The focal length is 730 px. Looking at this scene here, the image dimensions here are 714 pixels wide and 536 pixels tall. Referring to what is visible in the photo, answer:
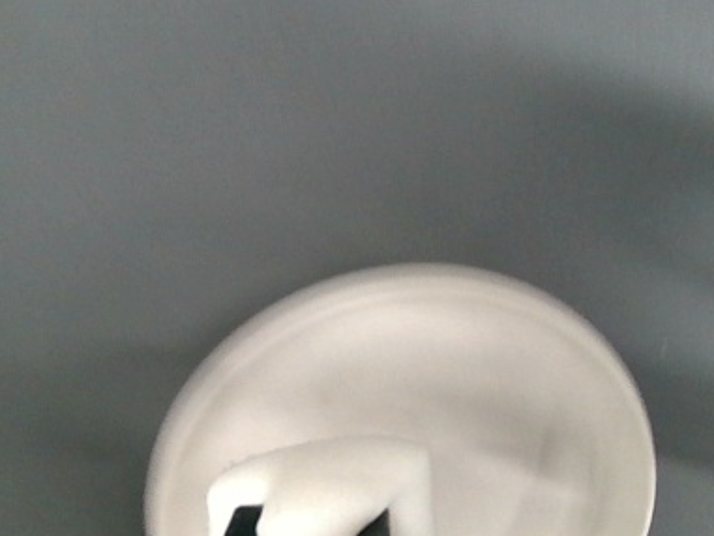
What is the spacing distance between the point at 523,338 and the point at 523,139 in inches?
2.94

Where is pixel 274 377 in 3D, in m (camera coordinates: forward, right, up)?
(0.274, -0.031, -0.042)

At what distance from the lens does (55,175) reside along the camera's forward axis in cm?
25.9

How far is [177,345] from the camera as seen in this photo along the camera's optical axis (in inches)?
10.98

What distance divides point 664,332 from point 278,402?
160 mm

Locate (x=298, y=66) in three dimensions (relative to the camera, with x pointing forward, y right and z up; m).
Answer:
(0.258, -0.020, 0.070)

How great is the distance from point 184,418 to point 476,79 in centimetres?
16.3

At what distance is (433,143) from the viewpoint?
0.269 metres

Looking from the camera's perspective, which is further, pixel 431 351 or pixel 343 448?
pixel 431 351

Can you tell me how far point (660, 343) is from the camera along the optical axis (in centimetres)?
29.9

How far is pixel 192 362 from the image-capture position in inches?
11.05

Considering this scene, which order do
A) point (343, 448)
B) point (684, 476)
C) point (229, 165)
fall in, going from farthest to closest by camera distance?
point (684, 476) → point (229, 165) → point (343, 448)

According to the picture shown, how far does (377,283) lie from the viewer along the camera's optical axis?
0.270 metres

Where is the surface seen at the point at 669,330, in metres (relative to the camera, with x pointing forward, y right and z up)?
(0.297, 0.129, -0.026)

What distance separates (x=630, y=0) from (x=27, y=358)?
10.20 inches

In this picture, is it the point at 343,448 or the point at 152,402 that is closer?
the point at 343,448

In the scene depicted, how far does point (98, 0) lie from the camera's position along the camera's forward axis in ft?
0.809

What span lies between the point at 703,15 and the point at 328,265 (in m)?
0.165

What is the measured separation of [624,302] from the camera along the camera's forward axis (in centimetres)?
29.2

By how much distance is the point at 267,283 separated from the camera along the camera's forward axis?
276 millimetres

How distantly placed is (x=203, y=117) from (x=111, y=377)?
10.6 centimetres

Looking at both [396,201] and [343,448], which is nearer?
[343,448]

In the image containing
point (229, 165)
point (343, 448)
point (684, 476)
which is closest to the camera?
point (343, 448)
